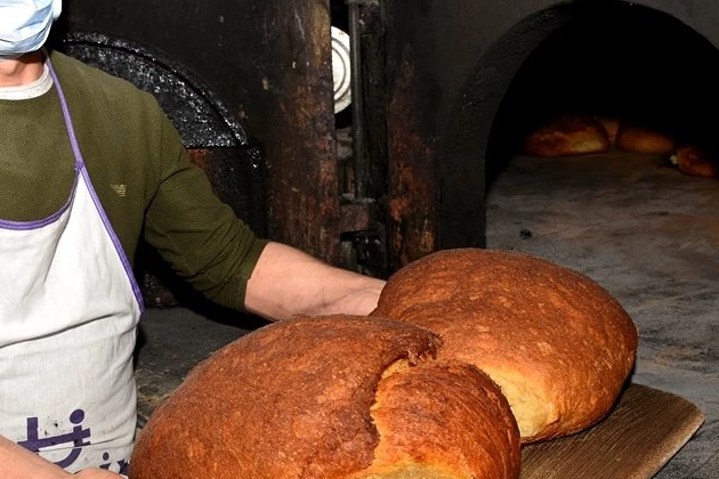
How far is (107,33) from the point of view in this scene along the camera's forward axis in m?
2.12

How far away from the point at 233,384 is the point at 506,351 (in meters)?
0.34

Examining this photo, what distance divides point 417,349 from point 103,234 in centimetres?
77

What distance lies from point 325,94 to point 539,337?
898 millimetres

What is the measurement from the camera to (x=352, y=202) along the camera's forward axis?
2.11 metres

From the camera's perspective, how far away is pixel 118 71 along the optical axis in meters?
2.07

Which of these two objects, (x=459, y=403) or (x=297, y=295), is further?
(x=297, y=295)

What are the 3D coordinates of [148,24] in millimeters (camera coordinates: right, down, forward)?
(-464, -473, 2097)

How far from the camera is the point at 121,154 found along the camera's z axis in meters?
1.68

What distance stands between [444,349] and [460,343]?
0.02m

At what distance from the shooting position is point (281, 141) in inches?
80.2

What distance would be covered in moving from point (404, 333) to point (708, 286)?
137 centimetres

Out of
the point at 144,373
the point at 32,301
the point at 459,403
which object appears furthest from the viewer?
the point at 144,373

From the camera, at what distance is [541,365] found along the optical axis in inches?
46.8

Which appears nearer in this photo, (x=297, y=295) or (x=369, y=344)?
(x=369, y=344)

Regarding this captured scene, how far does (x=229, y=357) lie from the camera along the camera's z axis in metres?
1.11

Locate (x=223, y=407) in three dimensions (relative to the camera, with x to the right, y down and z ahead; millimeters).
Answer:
(-147, 181, 1044)

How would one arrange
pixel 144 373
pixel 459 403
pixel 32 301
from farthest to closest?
pixel 144 373
pixel 32 301
pixel 459 403

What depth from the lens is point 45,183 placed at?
1.55 m

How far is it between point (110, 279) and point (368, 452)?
848 millimetres

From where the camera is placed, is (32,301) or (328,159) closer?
(32,301)

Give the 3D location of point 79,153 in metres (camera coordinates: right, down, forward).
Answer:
(-0.47, -0.14, 1.61)

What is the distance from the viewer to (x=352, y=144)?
7.10ft
